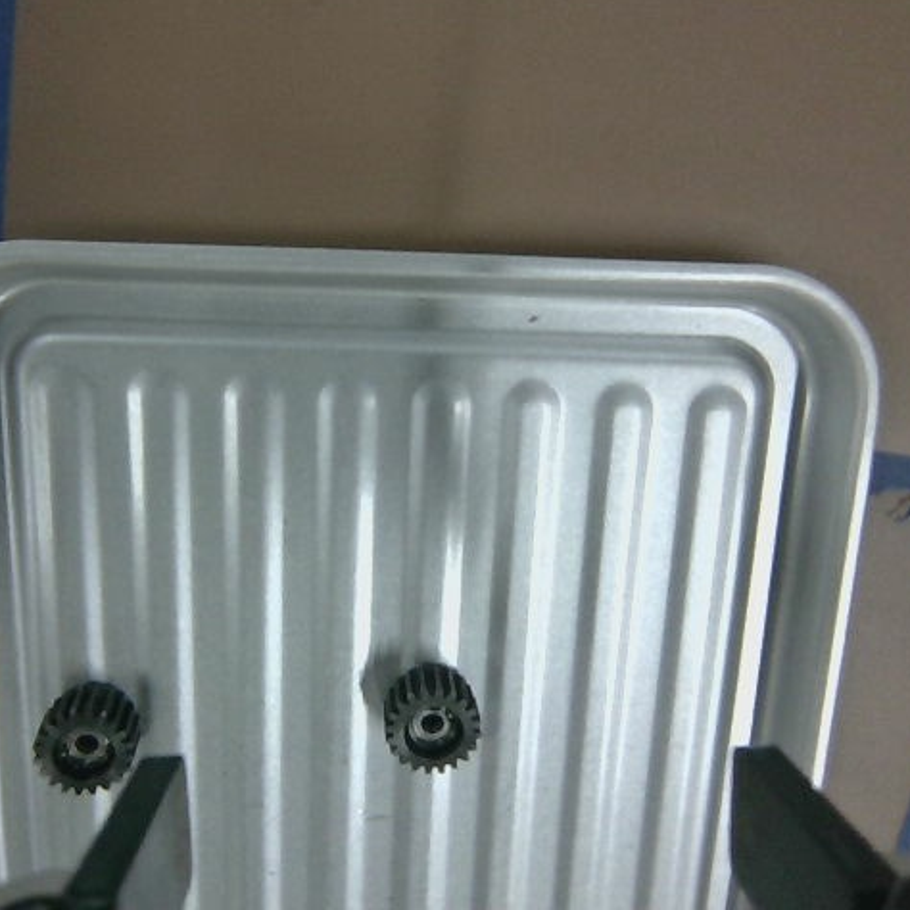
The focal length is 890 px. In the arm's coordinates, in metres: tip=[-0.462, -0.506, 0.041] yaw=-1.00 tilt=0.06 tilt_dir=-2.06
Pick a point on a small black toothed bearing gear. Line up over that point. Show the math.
Small black toothed bearing gear: pixel (432, 722)
Going straight down, the gripper lands at: (437, 688)
Gap right in the image: about -0.001 m
Gap up in the image: about -0.010 m
Image right, in the arm's axes = (cos(yaw), sin(yaw)) = (cos(-1.00), sin(-1.00)) = (0.540, -0.841)
Image up, in the arm's axes = (-sin(yaw), cos(yaw)) = (0.841, 0.540)
Move = gap right * image right + gap up * image up = -0.001 * (0.540, -0.841) + (-0.010) * (0.841, 0.540) = (-0.009, -0.005) m
Target = tip + move = (-0.462, -0.506) + (-0.009, -0.005) = (-0.471, -0.511) m
Distance to move = sqrt((-0.009)^2 + (-0.005)^2) = 0.010 m
Lined up before moving (within 0.02 m)? 0.010 < 0.02, so yes
